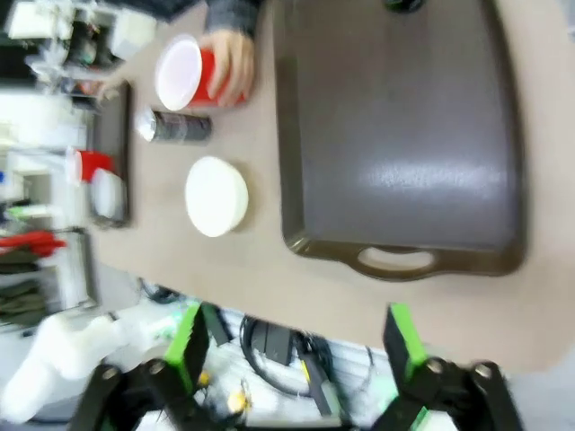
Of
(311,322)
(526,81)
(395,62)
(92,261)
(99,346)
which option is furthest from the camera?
(92,261)

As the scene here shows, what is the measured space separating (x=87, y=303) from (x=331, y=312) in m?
4.377

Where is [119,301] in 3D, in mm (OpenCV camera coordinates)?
(-1800, 823, 3006)

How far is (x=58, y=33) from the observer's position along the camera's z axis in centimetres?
180.6

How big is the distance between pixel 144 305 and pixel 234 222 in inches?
24.92

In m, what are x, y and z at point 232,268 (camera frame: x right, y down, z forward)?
(-0.097, 0.076, 0.523)

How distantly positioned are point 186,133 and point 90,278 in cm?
402.7

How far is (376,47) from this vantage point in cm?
33.0

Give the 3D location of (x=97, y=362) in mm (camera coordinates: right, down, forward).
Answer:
(-536, 386, 731)

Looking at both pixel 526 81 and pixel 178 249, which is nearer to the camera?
pixel 526 81

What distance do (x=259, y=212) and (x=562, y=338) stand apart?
426 millimetres

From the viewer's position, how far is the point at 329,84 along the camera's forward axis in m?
0.376

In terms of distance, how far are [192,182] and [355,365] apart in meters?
0.437

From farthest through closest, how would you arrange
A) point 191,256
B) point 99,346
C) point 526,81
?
point 99,346, point 191,256, point 526,81

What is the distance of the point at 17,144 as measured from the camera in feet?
8.961

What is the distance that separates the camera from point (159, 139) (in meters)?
0.461

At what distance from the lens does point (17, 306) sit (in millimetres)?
2844

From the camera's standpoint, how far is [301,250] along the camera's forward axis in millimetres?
402

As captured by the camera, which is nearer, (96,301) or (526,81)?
(526,81)

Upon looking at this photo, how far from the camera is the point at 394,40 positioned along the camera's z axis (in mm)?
315

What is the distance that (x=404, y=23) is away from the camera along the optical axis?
0.305 metres

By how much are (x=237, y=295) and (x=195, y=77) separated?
341 mm

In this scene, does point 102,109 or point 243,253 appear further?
point 102,109
